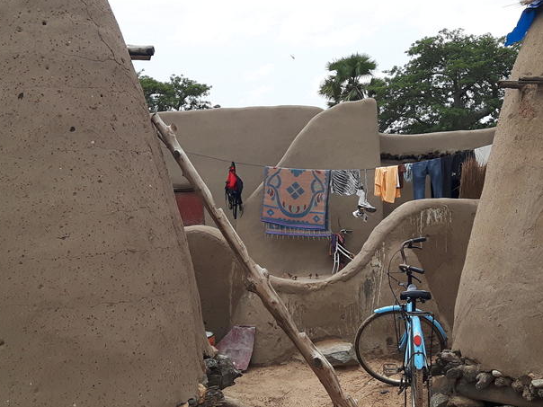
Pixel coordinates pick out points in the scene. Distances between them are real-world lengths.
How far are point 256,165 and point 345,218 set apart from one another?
2.17 metres

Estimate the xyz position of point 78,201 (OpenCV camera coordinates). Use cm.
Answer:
(-106, -1, 400)

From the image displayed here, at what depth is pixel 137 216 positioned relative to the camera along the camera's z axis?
4.19 meters

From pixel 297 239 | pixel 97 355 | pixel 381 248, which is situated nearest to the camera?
pixel 97 355

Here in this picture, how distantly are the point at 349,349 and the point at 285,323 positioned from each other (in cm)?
276

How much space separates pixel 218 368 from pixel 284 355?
10.7ft

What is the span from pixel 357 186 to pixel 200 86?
46.8ft

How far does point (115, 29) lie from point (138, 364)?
2.14 meters

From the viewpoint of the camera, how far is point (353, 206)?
12.6 m

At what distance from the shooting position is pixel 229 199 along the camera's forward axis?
12656 mm

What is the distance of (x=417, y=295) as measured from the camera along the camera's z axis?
5770 millimetres

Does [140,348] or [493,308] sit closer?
[140,348]

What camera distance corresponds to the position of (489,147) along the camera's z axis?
34.3ft

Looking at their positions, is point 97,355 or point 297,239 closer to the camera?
point 97,355

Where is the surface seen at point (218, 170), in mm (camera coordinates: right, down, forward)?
(-1004, -630, 13630)

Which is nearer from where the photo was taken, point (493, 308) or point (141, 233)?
point (141, 233)

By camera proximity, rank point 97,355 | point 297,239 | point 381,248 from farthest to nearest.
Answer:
point 297,239 → point 381,248 → point 97,355

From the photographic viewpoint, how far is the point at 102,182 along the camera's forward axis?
4090 mm

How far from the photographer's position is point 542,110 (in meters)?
5.39

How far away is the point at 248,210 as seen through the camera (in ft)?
41.2

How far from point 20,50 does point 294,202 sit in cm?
835

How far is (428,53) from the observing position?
74.7ft

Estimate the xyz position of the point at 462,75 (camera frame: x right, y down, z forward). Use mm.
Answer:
(5888, -3929, 21735)
